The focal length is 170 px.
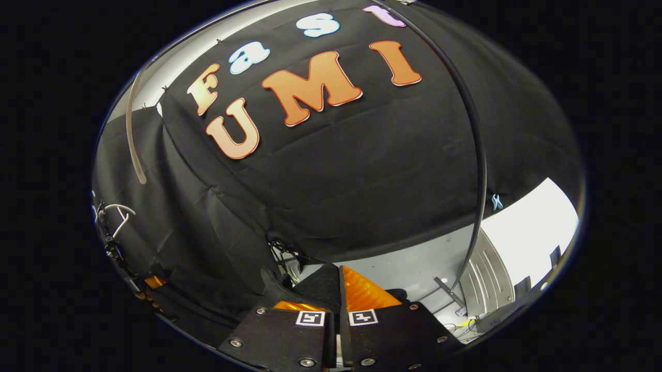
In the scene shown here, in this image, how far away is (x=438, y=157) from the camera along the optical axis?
28.58 inches

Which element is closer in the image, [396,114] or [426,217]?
[396,114]

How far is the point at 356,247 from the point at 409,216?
0.474 m

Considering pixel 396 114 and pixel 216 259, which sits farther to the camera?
pixel 216 259

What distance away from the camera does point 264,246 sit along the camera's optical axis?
105.0 centimetres

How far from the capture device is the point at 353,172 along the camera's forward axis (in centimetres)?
81.9

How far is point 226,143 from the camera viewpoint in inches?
29.72

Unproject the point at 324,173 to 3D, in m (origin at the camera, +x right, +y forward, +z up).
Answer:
(-0.042, 0.833, 0.092)

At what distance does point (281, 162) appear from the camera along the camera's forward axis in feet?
2.660

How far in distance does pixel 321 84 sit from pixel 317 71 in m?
0.080

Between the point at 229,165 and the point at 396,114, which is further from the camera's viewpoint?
the point at 229,165

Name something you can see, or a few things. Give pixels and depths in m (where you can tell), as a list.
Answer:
- thin black cable (478, 155)
- pale floor (414, 268): 0.925 m

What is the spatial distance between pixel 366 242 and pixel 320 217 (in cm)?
41.3

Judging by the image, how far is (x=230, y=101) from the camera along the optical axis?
2.025ft

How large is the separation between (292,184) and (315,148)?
0.260 meters

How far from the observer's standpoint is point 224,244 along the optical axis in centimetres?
80.4

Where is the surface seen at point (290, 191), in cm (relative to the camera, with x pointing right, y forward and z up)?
(-23.6, 90.7, -1.1)

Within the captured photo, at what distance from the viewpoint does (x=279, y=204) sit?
968 mm
